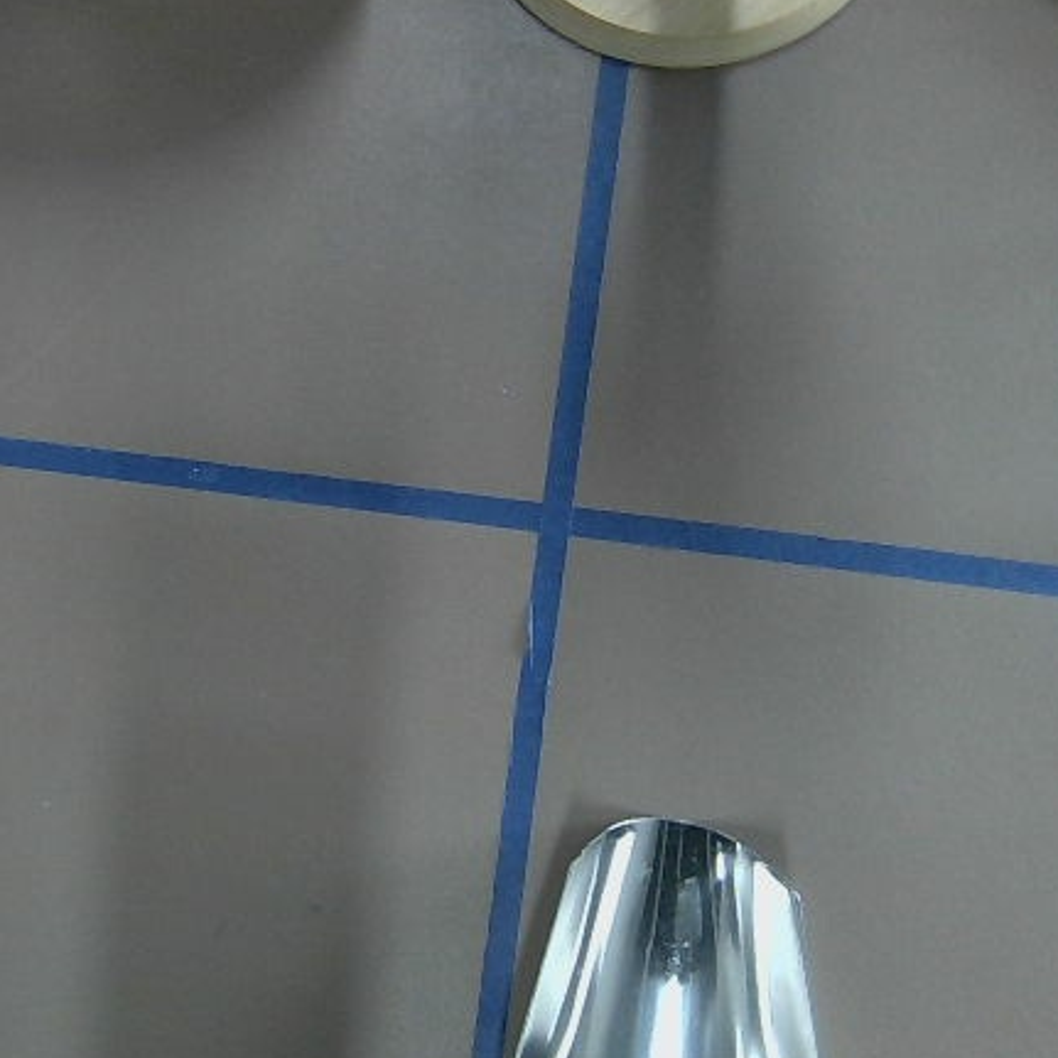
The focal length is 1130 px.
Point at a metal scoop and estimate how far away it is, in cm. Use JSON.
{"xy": [671, 1005], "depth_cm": 34.7}
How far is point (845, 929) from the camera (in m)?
0.364
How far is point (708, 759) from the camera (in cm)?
37.1
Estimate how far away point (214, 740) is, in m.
0.382
